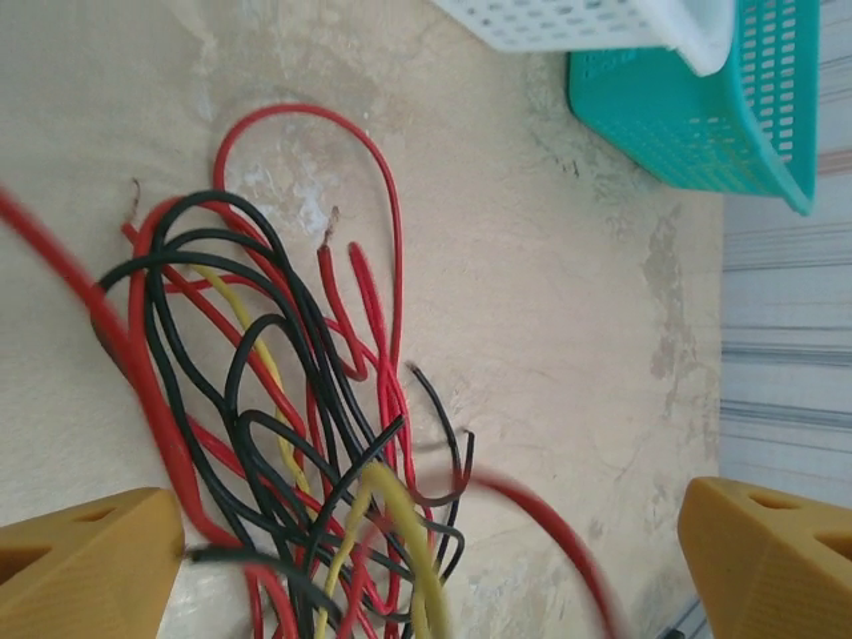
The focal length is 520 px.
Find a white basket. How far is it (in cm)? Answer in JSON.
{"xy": [696, 27], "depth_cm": 20.0}
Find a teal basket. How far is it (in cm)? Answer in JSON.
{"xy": [735, 129], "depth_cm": 26.7}
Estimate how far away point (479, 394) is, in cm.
27.3
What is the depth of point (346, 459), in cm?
20.7
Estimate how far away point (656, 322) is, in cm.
45.6
